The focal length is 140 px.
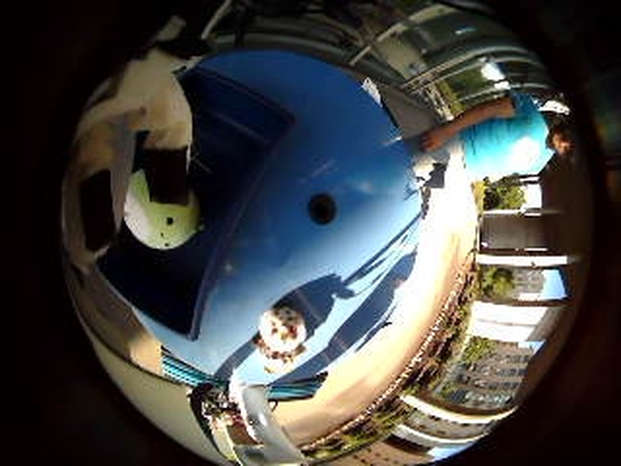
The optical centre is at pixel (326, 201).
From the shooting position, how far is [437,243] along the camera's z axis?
251.5 centimetres

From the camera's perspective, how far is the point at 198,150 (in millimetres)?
206

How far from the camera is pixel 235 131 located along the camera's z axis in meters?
0.24

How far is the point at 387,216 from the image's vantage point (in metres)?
0.47

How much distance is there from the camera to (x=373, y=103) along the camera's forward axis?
469 mm

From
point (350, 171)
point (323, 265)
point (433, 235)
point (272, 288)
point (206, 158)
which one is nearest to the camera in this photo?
point (206, 158)

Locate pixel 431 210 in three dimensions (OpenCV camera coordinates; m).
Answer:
(2.020, -0.084, 2.375)

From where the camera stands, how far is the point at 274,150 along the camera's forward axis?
0.629 ft

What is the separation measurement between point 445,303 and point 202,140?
217.40 inches

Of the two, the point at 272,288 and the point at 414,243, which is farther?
the point at 414,243

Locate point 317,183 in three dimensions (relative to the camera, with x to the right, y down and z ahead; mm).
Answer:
(-18, -73, 335)

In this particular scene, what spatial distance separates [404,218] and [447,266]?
12.932 feet

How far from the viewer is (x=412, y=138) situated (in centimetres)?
70.8

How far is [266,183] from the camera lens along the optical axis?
0.28 m

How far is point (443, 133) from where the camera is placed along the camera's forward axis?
495mm

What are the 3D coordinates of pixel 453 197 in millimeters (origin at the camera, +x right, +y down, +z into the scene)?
(3604, -508, 3238)

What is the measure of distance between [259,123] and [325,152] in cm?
17.4

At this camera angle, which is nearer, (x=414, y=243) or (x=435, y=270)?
(x=414, y=243)

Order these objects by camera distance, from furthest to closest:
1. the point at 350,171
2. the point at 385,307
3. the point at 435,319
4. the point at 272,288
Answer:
1. the point at 435,319
2. the point at 385,307
3. the point at 350,171
4. the point at 272,288

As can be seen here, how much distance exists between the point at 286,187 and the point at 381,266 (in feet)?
1.26

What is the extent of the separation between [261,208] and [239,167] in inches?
3.51

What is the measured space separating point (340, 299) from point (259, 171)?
0.36 m

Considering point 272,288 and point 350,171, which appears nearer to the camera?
point 272,288
